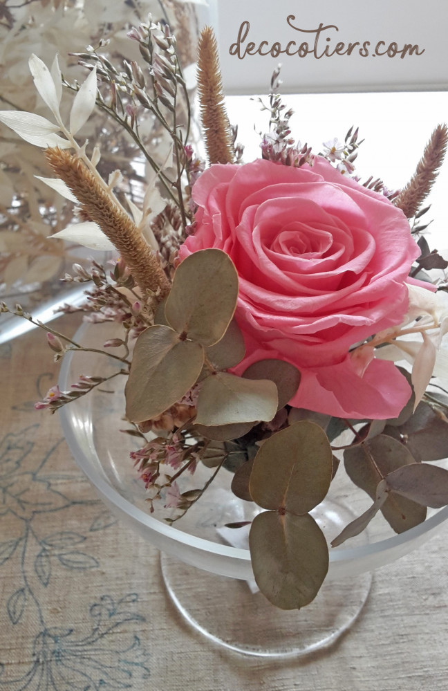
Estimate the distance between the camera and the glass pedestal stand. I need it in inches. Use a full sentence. The glass pedestal stand appears at a camera distance of 12.7 in.
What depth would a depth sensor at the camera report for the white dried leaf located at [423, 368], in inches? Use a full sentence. Relative to the camera, the white dried leaf located at [423, 368] sits at a depth of 9.1 in.
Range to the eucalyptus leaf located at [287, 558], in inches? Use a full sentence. The z-distance from the camera to the eucalyptus leaf located at [287, 558] is 9.1 in.
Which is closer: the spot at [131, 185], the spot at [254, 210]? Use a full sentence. Of the two, the spot at [131, 185] and the spot at [254, 210], the one nearest the camera is the spot at [254, 210].
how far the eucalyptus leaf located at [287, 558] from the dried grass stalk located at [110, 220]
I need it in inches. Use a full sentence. Between the eucalyptus leaf located at [287, 558] and the dried grass stalk located at [110, 220], the distance is 3.8 in.
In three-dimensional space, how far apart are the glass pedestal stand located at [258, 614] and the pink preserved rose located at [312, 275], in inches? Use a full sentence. The distance of the glass pedestal stand located at [258, 614] from the pink preserved rose located at [312, 275] is about 6.0 in.
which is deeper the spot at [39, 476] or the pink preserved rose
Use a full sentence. For the spot at [39, 476] versus the pink preserved rose, the deeper object is the spot at [39, 476].
